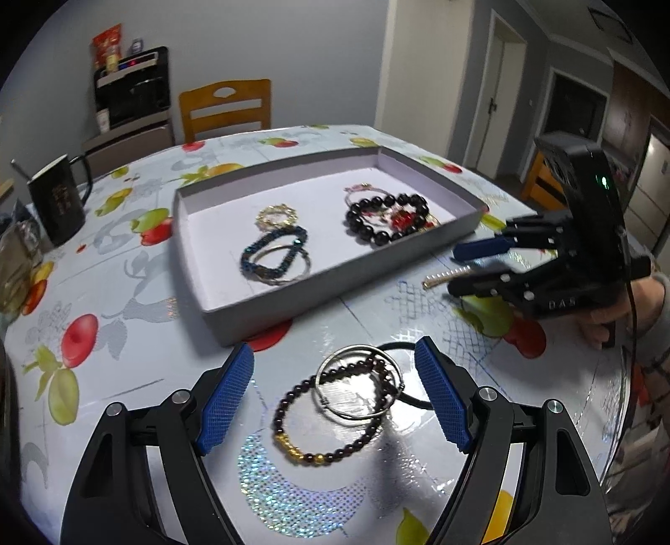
**Question:** Pixel (222,74) and pixel (350,139): which is further from the camera?
**Answer:** pixel (222,74)

**Question:** For this image, determine the depth of pixel (277,351). In cm, please.
**Answer:** 15.3

**Question:** I wonder if pixel (275,253) is further away from the camera than pixel (374,389). Answer yes or no.
**Answer:** Yes

**Question:** So which is further, pixel (165,257) or pixel (385,180)?
**Answer:** pixel (385,180)

